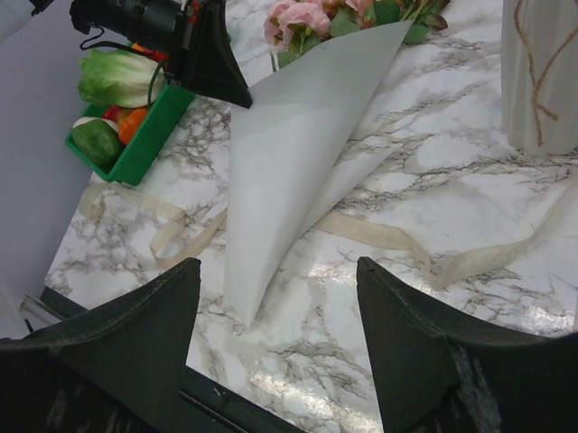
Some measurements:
Of the pair pixel [343, 197] and pixel [532, 206], the one farther out is pixel [343, 197].
Pixel [509, 130] has a depth from the camera of 347 mm.
A string stretched from pixel [343, 197] to pixel [532, 206] would measure 198 mm.
Pixel [189, 103] has a depth from the camera of 676 mm.
From the viewpoint of this photo, pixel [382, 161] is 433 mm away.
